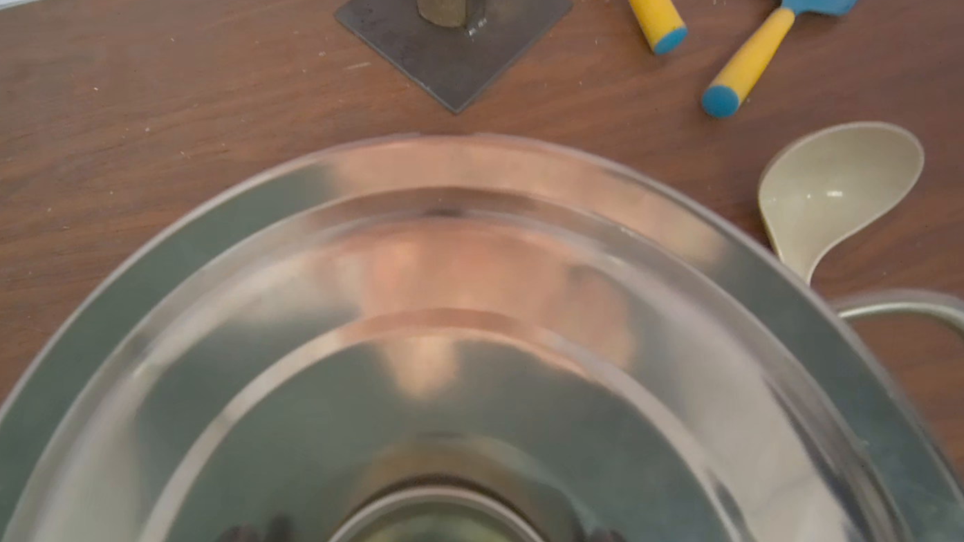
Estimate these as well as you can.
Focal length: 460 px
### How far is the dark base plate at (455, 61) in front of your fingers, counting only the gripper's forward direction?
Approx. 347 millimeters.

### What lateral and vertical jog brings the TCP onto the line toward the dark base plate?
Right 32 millimeters and up 52 millimeters.

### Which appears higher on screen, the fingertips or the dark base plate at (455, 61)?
The dark base plate at (455, 61).

